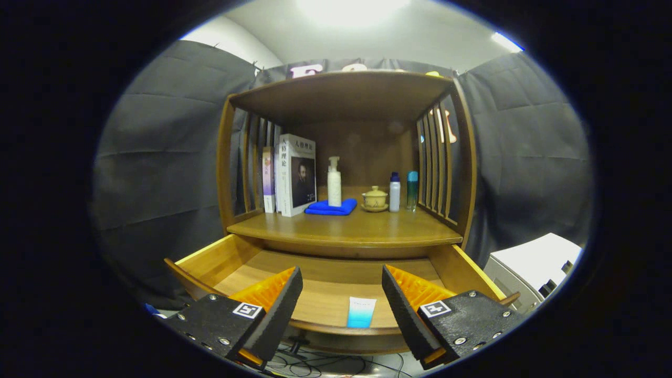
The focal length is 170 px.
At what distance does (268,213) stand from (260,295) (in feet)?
1.487

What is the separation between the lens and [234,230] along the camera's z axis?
34.6 centimetres

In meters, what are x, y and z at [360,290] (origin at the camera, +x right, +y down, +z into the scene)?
(0.043, 0.218, 0.298)

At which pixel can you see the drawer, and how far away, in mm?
[220,262], 285 mm

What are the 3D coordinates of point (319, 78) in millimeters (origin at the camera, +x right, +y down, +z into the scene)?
(-42, -291, 286)

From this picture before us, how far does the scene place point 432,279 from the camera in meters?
0.297

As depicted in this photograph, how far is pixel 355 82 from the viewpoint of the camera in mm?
307

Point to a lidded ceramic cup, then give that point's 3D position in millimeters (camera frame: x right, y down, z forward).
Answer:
(375,198), at (109, 8, 521)

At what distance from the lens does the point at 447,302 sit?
6.3 centimetres

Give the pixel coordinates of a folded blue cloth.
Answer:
(328, 210)

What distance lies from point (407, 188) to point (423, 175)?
96 millimetres

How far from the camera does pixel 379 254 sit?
16.36 inches

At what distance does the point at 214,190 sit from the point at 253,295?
3.272 ft

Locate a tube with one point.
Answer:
(361,312)

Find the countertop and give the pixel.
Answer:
(346, 230)

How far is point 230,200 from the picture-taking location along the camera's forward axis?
37.5 cm

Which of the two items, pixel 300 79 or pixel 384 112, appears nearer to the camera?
pixel 300 79

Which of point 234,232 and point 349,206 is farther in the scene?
point 349,206

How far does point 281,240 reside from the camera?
32.3 centimetres

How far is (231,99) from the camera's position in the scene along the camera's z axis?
1.052 feet

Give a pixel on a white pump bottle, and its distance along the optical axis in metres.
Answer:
(334, 182), 0.560 metres

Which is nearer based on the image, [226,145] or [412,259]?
[226,145]

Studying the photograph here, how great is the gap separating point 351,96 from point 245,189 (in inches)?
16.33
